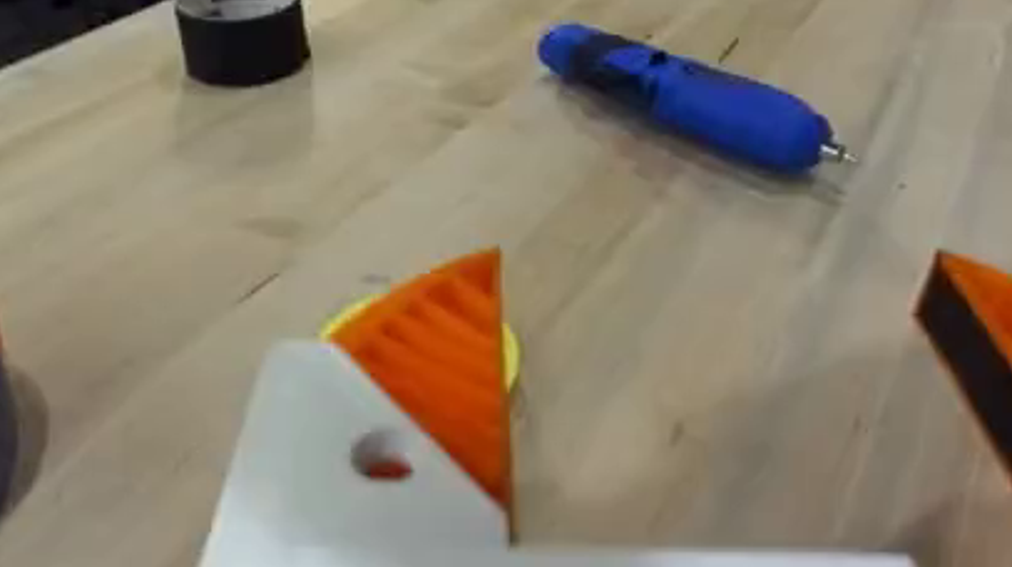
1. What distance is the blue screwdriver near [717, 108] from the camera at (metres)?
Around 0.537m.
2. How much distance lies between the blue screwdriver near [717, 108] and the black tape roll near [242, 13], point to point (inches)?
12.5in
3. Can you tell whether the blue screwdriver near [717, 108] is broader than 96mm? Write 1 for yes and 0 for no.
0
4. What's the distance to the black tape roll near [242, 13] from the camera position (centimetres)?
Around 60.8cm.
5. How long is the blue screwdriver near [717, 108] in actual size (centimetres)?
21.3cm or so.
